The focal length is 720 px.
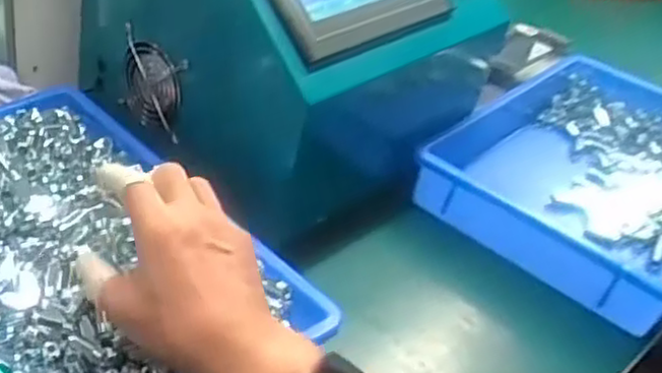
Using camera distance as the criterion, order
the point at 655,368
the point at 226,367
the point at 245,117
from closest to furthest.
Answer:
1. the point at 226,367
2. the point at 245,117
3. the point at 655,368

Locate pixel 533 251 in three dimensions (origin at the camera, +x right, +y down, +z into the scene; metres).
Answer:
(0.164, 0.055, 0.700)

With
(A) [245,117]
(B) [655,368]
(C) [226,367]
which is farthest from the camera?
(B) [655,368]

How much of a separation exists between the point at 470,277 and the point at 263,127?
0.27m

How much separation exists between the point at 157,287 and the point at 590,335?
0.45m

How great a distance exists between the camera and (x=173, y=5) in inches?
28.17

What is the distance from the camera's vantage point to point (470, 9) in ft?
2.33

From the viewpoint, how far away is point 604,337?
0.71m

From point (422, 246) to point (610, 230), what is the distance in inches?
7.46

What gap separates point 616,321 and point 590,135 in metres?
0.30

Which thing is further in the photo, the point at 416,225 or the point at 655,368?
the point at 655,368

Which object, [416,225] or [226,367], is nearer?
[226,367]

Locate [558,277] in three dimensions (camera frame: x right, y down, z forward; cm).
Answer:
(18.3, 7.7, 69.7)

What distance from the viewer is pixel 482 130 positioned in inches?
32.03

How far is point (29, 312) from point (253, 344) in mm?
165

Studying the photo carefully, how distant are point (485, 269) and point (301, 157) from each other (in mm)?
251

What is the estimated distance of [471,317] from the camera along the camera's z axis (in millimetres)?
680

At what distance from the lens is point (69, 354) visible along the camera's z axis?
437 mm

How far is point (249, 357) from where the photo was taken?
384 millimetres

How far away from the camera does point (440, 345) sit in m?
0.63

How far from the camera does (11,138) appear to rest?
55.6cm

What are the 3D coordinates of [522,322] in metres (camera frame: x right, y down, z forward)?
(0.165, 0.125, 0.745)
